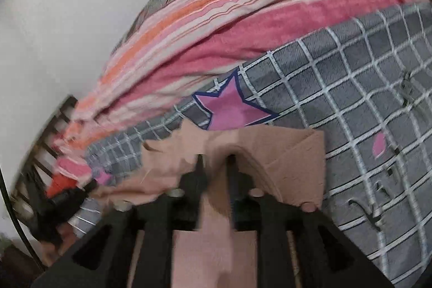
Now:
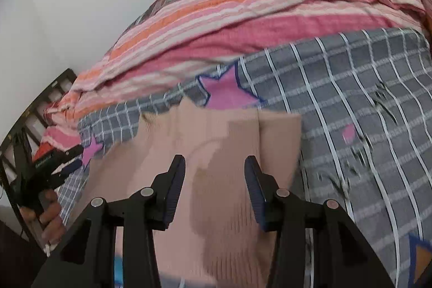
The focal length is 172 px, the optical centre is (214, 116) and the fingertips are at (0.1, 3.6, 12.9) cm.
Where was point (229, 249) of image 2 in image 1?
out of view
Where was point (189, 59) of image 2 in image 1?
[183, 75]
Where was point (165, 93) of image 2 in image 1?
[163, 117]
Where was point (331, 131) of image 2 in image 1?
[358, 143]
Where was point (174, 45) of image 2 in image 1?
[163, 61]
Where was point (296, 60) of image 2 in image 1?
[307, 58]
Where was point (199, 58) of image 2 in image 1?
[193, 73]
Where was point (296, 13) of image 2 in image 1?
[296, 1]
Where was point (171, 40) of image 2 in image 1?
[159, 55]
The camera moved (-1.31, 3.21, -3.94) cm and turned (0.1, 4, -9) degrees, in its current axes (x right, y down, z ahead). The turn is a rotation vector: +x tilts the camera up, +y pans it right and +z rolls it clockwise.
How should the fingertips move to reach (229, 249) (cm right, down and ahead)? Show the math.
Match in image 1: out of view, so can't triangulate
Estimated depth ~ 12.3 cm
Right of the camera ~ 1.4 cm
Down from the camera ~ 12.3 cm
Offset = (right, down, depth) - fingertips = (1.4, 12.3, 12.3) - (0.1, 3.6, 12.9) = (1.3, 8.7, -0.6) cm
Would closing now pinch that exact spot? no
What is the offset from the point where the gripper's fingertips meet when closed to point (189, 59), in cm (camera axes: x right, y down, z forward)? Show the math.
Match in image 1: (183, 75)
Lens distortion: small
Without the rotation = (183, 75) rotated by (-0.1, -4, 9) degrees = (177, 69)
Disparity in x = 177 - 189 = -12 px
Pixels from centre = 177 - 214 = -37 px
Depth = (focal length * move right - pixels from centre * move ahead) / disparity = (172 * (-1.31) - (-37) * (-3.94)) / (-12) = (-225.32 - 145.78) / (-12) = -371.1 / (-12) = 30.9 cm
Right of the camera ~ -4.7 cm
Down from the camera ~ -10.6 cm
Offset = (right, down, depth) - fingertips = (-4.7, -10.6, 30.9) - (0.1, 3.6, 12.9) = (-4.8, -14.2, 18.0) cm
Would closing now pinch that exact spot? no
